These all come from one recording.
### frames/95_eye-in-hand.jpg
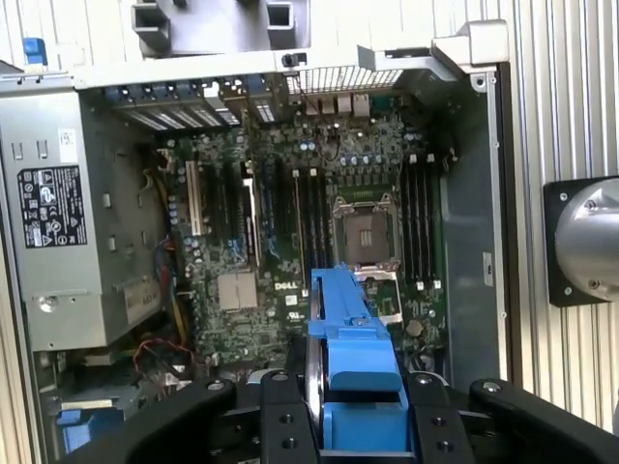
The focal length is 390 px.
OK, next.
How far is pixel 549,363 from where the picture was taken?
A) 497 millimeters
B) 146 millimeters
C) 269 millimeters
A
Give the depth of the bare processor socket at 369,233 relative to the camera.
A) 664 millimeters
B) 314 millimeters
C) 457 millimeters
C
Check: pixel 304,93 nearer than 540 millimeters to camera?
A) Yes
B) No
A
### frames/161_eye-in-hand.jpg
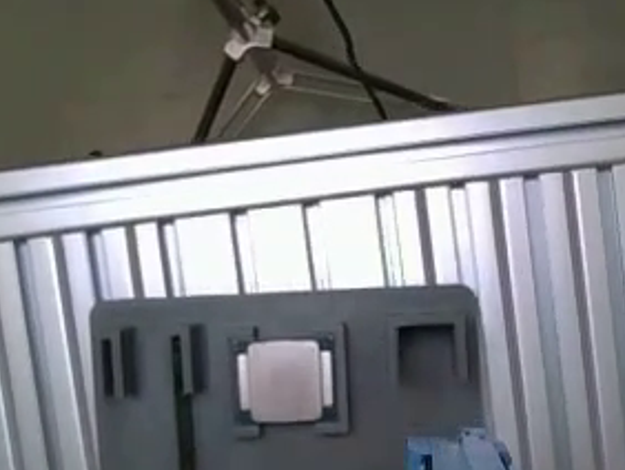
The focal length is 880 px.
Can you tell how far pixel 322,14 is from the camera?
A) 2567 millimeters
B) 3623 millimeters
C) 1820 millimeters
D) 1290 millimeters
D
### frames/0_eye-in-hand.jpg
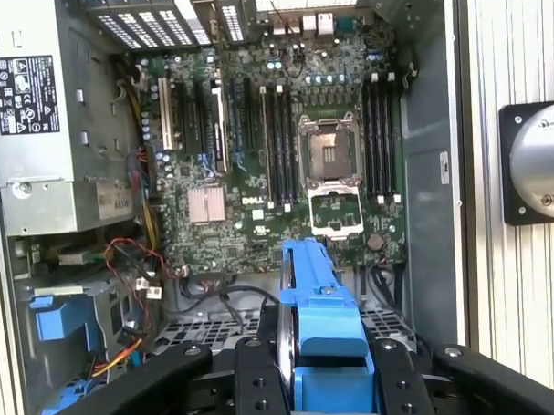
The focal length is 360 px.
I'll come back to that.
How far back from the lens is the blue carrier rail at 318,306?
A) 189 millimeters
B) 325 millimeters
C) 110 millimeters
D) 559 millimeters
C
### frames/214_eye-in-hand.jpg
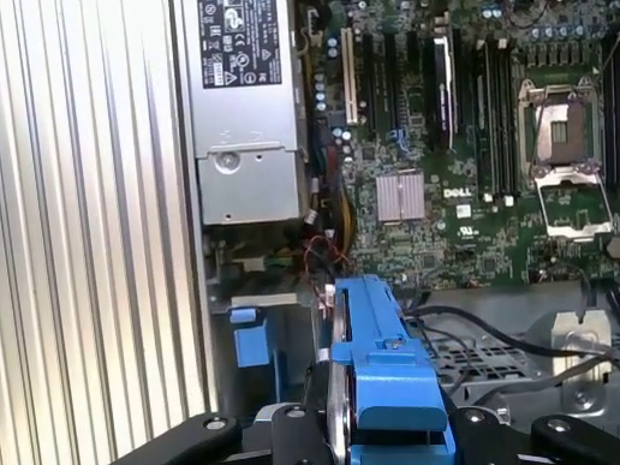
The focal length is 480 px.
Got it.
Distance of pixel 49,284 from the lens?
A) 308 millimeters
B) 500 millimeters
B
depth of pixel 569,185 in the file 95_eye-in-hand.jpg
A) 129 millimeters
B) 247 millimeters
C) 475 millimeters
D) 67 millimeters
C
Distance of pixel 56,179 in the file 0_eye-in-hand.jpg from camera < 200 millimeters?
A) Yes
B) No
B
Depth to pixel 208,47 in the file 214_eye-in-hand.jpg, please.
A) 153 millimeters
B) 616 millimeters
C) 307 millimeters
C
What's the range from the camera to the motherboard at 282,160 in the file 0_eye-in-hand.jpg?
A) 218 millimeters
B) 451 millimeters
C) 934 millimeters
B
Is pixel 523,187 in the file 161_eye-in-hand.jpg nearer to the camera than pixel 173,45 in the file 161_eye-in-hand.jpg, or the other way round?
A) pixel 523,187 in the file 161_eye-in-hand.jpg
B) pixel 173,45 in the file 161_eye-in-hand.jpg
A
